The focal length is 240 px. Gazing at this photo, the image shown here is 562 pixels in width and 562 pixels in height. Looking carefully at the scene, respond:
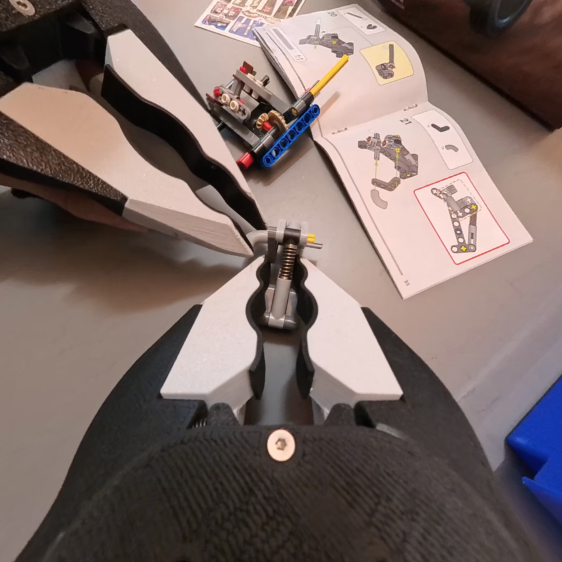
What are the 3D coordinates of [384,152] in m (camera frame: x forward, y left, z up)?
(0.172, -0.076, 0.094)

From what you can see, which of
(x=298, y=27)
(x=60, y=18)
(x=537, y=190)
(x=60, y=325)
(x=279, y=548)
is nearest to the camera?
(x=279, y=548)

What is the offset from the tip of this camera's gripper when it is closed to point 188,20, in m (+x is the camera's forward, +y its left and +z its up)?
(0.064, 0.085, 0.225)

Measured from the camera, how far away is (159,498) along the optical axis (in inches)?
1.67

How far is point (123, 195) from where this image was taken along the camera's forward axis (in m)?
0.09

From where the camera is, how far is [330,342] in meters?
0.08

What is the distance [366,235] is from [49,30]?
6.78 inches

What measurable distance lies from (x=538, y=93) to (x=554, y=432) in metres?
0.23

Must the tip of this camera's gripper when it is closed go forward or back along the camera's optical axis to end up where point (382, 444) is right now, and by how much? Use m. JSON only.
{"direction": "back", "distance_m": 0.103}

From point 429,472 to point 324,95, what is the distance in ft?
0.73

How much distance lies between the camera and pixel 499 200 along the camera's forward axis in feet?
0.56

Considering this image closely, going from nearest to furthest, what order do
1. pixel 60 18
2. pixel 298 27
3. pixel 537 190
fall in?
1. pixel 60 18
2. pixel 537 190
3. pixel 298 27

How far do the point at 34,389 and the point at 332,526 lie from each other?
176mm

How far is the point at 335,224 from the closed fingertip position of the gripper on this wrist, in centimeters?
4.7

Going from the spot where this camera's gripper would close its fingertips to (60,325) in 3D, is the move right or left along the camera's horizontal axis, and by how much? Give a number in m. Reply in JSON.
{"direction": "left", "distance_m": 0.133}

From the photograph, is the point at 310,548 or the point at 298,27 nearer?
the point at 310,548

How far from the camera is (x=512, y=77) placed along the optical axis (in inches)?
7.23

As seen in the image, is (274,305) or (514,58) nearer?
(274,305)

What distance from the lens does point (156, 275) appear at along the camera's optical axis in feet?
0.50

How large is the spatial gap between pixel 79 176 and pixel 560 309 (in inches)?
10.35

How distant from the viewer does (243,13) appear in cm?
22.0

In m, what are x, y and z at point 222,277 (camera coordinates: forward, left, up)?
(0.153, 0.038, 0.002)

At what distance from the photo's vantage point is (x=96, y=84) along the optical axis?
0.351 ft

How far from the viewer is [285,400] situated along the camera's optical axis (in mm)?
134

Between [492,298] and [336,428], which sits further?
[492,298]

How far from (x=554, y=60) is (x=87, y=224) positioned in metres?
0.34

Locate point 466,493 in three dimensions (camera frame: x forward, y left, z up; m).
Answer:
(0.044, -0.035, -0.040)
